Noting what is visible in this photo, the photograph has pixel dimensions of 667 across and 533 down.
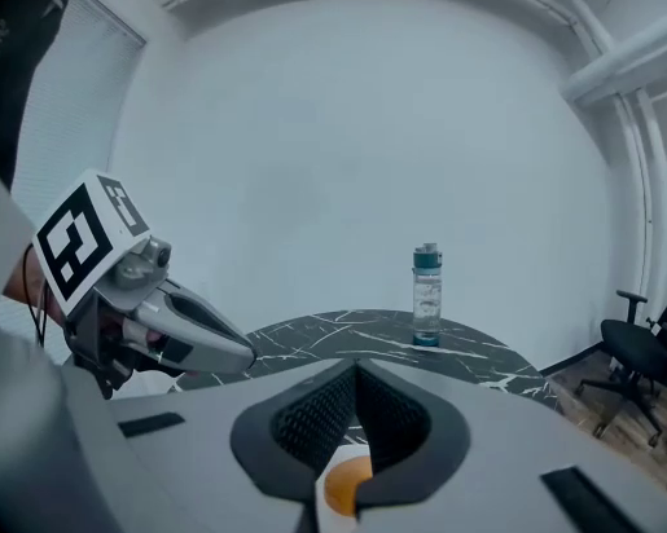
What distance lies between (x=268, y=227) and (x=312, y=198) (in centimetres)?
23.5

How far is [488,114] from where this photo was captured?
666mm

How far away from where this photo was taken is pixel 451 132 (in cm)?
71.4

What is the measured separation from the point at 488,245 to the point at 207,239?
4.528 feet

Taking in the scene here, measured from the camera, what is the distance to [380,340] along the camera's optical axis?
0.504 meters

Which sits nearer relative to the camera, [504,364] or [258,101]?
[504,364]

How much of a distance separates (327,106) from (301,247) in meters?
0.678

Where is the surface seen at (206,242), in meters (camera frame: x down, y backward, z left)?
(-0.117, -0.914, 0.639)

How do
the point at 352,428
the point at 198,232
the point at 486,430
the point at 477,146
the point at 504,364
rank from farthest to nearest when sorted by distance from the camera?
the point at 198,232 > the point at 477,146 > the point at 504,364 > the point at 352,428 > the point at 486,430

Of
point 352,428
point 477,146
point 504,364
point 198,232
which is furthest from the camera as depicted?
point 198,232

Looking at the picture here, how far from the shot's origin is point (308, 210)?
0.839 metres

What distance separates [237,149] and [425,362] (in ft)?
3.718

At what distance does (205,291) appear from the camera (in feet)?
3.108

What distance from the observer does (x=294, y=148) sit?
0.812 m

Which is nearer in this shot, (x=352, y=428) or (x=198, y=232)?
(x=352, y=428)

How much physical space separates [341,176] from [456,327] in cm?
73.6

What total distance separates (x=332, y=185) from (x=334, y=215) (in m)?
0.132

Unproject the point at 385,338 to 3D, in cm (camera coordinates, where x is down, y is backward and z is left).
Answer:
(20.1, -51.2, -14.1)

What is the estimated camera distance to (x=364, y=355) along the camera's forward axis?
1.466 ft

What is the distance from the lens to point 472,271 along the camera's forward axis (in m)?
0.788

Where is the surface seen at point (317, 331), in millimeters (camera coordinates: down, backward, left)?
(203, -597, 51)

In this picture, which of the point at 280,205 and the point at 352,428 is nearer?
the point at 352,428

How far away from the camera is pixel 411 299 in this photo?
0.835 metres
